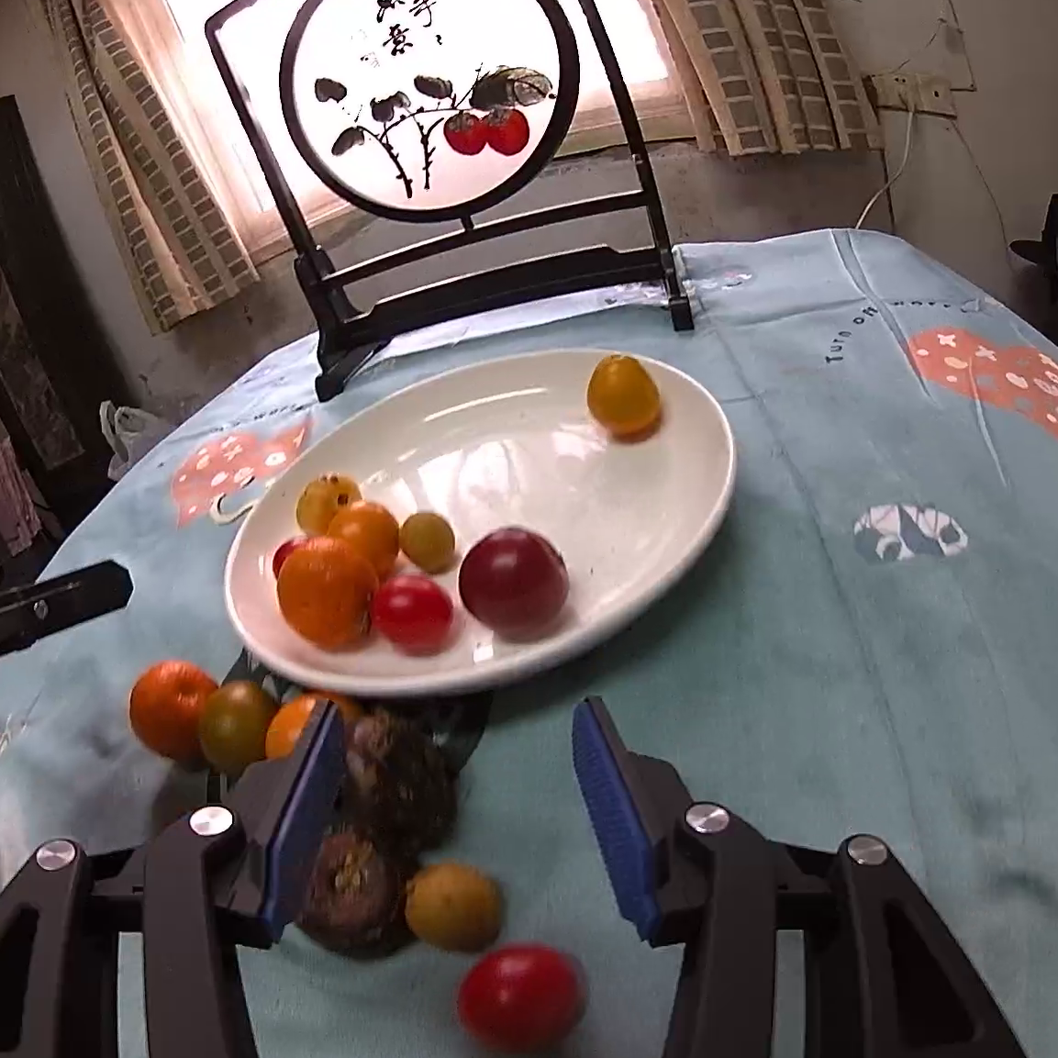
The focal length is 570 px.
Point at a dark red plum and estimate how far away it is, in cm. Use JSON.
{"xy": [512, 584], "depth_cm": 19.4}
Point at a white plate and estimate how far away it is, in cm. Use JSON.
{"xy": [653, 512], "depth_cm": 23.9}
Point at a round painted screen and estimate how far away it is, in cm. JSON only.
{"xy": [430, 107], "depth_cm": 37.8}
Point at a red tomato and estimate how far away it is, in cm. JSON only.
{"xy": [519, 996], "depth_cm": 10.3}
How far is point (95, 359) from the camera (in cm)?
135.6
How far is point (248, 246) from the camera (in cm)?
111.1
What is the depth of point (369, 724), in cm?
16.7
